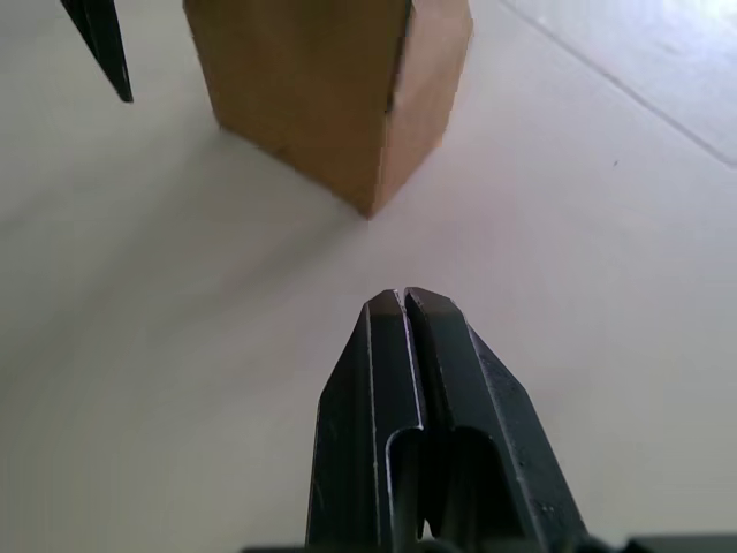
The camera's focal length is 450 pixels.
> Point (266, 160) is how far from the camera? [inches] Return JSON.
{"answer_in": 9.0}
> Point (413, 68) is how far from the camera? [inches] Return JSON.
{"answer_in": 6.2}
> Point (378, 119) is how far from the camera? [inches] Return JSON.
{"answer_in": 6.6}
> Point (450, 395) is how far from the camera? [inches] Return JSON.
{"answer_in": 2.5}
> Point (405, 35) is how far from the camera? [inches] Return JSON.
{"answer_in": 5.5}
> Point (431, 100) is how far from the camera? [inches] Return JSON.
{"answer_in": 7.6}
